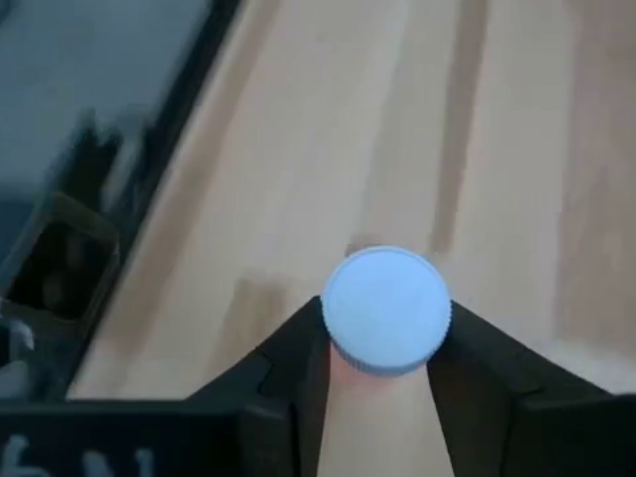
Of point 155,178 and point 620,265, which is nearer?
point 620,265

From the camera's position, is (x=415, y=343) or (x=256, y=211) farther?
(x=256, y=211)

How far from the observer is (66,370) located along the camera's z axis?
0.174 metres

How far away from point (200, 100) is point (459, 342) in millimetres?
190

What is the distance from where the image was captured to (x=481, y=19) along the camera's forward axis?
0.715ft

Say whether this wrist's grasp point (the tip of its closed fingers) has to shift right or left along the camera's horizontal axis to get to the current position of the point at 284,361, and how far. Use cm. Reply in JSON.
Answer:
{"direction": "left", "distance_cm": 2.0}

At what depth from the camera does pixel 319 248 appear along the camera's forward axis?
0.181 metres

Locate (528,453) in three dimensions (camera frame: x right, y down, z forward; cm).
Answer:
(2.9, 3.0, 5.7)

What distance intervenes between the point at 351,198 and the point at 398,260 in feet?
0.317

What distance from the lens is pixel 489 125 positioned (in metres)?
0.193

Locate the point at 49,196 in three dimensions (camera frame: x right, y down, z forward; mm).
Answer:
(-94, -15, 154)

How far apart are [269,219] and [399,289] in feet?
0.355

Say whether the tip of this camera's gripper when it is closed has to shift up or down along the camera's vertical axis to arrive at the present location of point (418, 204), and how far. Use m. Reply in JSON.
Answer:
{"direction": "up", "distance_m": 0.034}

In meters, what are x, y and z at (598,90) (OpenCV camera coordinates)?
(0.130, -0.069, 0.192)

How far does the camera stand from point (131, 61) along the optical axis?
244mm

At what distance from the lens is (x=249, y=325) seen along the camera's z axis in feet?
0.571

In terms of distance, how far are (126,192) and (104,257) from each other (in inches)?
1.63

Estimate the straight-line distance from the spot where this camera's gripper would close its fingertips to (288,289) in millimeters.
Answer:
74

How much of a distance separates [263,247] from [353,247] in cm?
3.9

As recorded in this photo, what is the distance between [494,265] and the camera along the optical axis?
168 mm

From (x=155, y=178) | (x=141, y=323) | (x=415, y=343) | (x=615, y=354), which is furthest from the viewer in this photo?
(x=155, y=178)

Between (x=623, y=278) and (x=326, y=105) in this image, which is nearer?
(x=623, y=278)

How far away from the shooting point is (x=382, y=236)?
0.179m

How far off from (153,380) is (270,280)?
2.40 inches

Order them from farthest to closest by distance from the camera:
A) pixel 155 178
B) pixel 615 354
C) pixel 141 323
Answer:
pixel 155 178 → pixel 141 323 → pixel 615 354

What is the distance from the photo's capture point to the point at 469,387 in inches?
2.97

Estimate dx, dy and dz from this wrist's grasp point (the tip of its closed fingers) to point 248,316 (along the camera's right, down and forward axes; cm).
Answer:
(-4.3, 1.2, 6.7)
